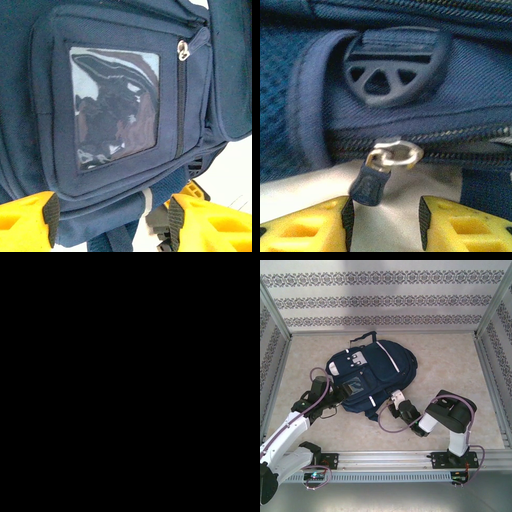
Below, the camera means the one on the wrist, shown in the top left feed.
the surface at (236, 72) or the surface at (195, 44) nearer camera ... The surface at (195, 44)
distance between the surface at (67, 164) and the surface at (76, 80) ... 2.0 inches
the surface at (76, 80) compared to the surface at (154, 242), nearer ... The surface at (76, 80)
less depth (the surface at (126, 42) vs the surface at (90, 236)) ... The surface at (126, 42)
